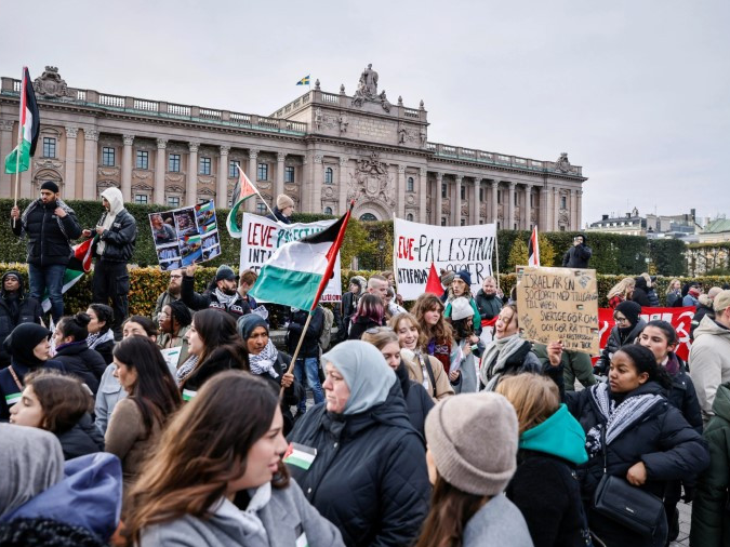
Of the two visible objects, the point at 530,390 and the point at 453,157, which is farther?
the point at 453,157

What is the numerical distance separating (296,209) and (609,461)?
56.1 metres

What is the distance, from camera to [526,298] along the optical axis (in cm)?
555

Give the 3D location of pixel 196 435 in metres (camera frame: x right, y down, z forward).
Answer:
(-0.55, 0.53, 1.87)

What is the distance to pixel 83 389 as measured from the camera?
3.17 meters

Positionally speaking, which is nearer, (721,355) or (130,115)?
(721,355)

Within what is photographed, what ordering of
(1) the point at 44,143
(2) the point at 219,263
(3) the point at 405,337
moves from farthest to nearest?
(1) the point at 44,143, (2) the point at 219,263, (3) the point at 405,337

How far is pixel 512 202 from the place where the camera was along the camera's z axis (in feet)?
241

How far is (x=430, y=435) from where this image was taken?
2289 mm

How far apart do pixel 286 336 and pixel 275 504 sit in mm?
7041

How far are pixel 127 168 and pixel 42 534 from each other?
2064 inches

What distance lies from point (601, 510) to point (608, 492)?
127 millimetres

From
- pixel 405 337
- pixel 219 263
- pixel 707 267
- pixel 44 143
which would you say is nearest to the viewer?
pixel 405 337

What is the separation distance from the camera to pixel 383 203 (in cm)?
5999

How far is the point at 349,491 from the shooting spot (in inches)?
108

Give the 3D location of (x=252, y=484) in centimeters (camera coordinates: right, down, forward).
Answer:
(-38, 71, 193)

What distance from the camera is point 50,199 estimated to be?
8.35 metres

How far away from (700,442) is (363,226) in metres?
36.3

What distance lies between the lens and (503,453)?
86.5 inches

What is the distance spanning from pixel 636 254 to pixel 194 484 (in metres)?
55.6

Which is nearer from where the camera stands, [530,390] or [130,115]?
[530,390]

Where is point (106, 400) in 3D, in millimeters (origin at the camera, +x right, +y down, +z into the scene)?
(-2002, 984, 4422)

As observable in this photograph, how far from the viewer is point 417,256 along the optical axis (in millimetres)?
11109
